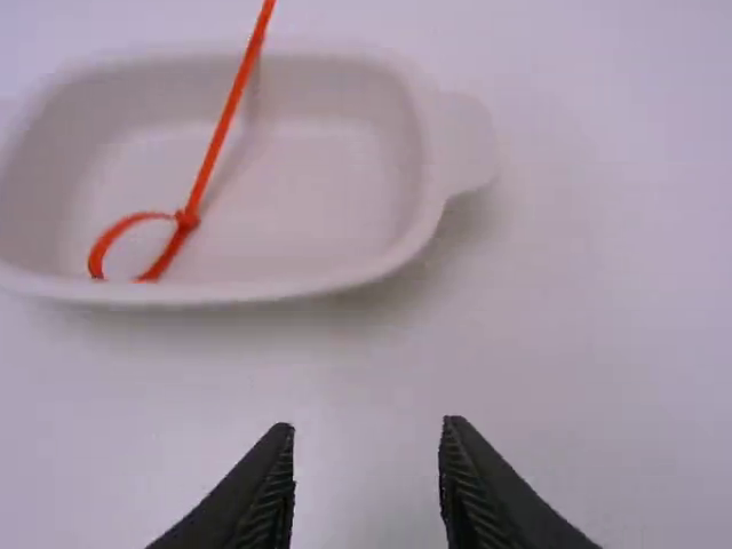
viewer distance to the surface at 634,47:
28.3 centimetres.
larger camera distance the surface at 79,514 or the surface at 152,328:
The surface at 152,328.
the surface at 663,89/the surface at 413,284 closer to camera:
The surface at 413,284.
camera range to the surface at 531,509:
5.9 centimetres.
d(the surface at 413,284, the surface at 152,328):
11.5 centimetres.
the surface at 633,461 depth value:
16.3 centimetres.
